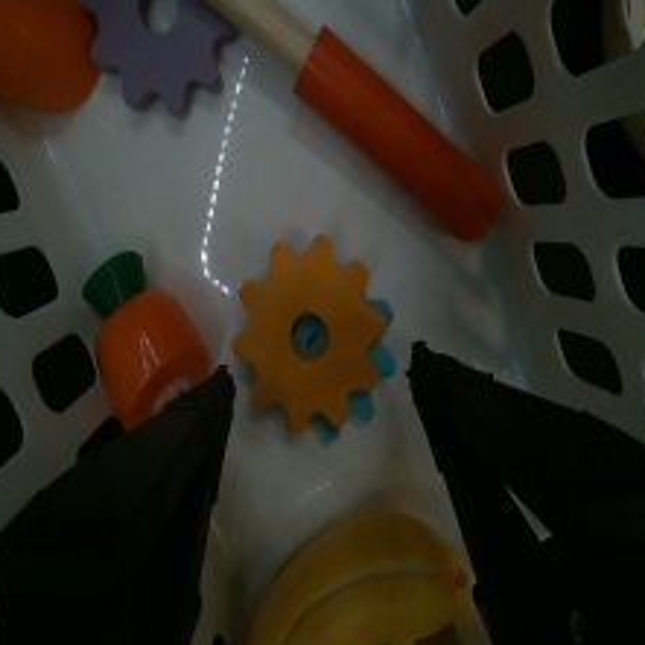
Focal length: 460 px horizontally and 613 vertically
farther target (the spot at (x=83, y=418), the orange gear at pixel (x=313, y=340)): the orange gear at pixel (x=313, y=340)
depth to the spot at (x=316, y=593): 18 centimetres
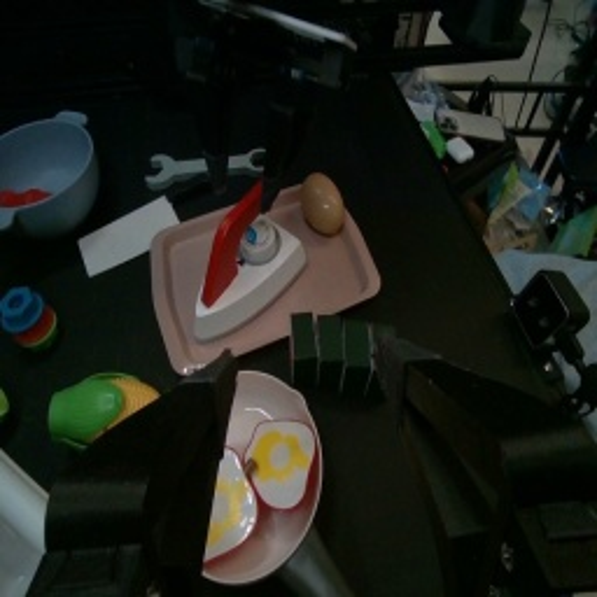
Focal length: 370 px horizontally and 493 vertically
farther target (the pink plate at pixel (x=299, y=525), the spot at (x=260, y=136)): the spot at (x=260, y=136)
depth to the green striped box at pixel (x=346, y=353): 30 centimetres
